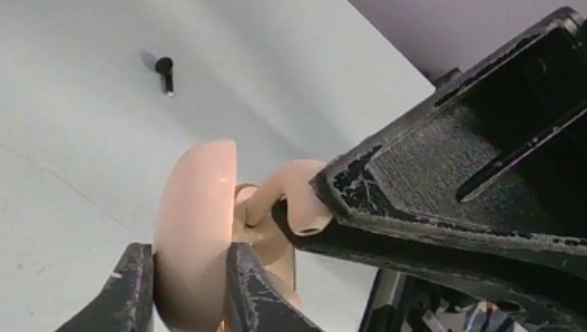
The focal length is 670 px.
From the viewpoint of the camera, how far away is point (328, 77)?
2.277ft

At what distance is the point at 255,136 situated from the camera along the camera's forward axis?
58.8 cm

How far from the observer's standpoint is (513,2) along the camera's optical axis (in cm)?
79.8

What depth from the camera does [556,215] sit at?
0.178 meters

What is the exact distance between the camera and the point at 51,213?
428 mm

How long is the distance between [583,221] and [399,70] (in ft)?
2.038

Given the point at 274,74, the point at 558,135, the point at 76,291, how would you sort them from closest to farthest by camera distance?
the point at 558,135 → the point at 76,291 → the point at 274,74

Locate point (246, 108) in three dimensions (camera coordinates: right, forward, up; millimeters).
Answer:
(-44, 596, 51)

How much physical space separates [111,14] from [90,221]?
0.189 meters

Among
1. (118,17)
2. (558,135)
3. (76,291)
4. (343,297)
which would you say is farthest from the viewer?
(343,297)

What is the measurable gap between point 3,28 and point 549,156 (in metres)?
0.407

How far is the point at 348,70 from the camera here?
0.724 m

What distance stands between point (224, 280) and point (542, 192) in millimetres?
89

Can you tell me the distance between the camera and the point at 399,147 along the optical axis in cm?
16.3

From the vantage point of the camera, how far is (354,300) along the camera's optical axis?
1.914 ft

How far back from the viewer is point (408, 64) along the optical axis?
0.808 meters

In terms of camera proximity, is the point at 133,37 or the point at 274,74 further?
the point at 274,74

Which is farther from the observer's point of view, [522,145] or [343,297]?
[343,297]

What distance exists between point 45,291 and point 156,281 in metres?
0.306

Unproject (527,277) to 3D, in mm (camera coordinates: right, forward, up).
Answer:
(63, 193, -31)

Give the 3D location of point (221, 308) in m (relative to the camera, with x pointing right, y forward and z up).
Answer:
(-0.015, 0.137, -0.030)

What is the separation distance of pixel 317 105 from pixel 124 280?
0.558m
